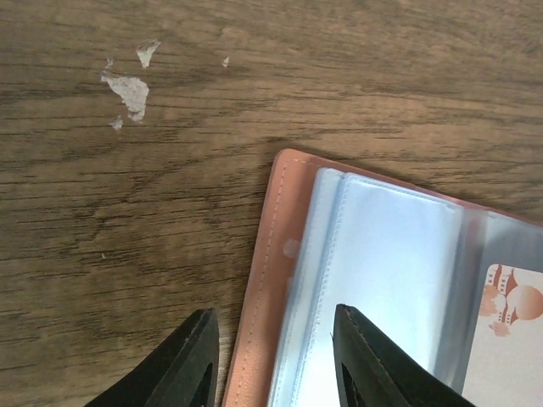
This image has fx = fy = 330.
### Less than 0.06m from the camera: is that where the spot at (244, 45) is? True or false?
False.

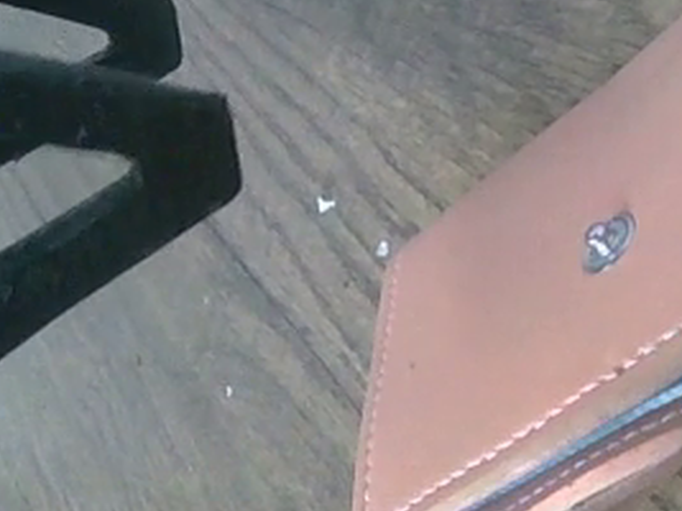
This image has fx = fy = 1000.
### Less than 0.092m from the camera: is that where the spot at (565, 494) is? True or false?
False.

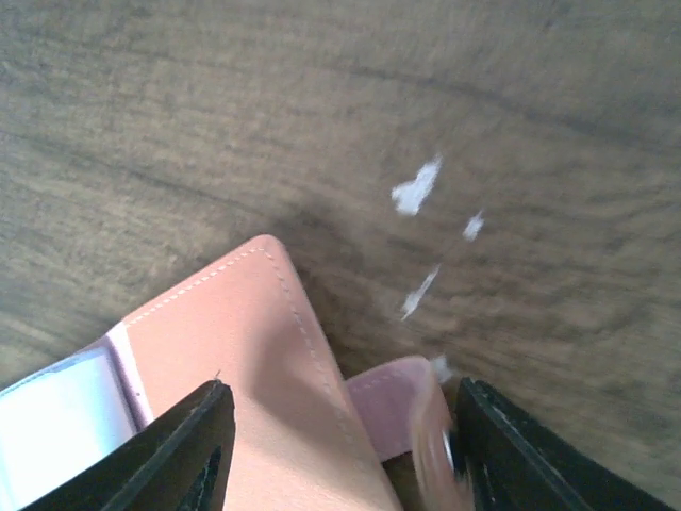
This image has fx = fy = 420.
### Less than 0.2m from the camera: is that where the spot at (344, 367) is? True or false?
True.

